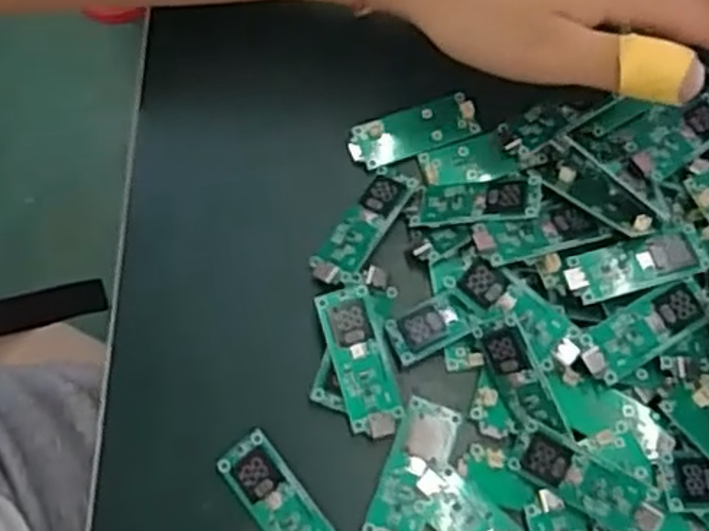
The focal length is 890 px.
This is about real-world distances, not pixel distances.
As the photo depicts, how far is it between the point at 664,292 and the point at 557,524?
8.5cm

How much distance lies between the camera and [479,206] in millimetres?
321

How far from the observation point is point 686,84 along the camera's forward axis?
0.28 meters

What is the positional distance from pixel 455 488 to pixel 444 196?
0.10 m

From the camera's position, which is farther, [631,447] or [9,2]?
[9,2]

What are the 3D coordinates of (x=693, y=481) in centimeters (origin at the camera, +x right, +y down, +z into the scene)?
(10.9, 6.9, 28.6)

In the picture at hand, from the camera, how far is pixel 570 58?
291 millimetres

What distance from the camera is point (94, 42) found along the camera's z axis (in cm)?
107.2

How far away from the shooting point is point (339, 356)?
31.2 centimetres

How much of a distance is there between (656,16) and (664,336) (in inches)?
4.32

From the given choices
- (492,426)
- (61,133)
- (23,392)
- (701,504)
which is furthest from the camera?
(61,133)

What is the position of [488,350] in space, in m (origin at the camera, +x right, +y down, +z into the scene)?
(0.046, 0.029, 0.307)

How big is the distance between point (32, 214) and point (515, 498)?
97.3 centimetres

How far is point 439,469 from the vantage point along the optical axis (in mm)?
305

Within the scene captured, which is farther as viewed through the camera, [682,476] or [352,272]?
[352,272]

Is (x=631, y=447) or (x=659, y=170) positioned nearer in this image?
(x=631, y=447)

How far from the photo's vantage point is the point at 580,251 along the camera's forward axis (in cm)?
31.3

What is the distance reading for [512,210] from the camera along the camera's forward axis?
0.32 meters

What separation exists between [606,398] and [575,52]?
4.71 inches

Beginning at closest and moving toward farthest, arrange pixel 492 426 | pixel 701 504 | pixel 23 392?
pixel 701 504 → pixel 492 426 → pixel 23 392

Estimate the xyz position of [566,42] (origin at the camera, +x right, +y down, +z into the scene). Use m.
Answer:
(0.070, -0.074, 0.287)

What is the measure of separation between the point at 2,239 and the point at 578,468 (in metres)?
1.00

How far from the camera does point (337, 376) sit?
0.31 meters
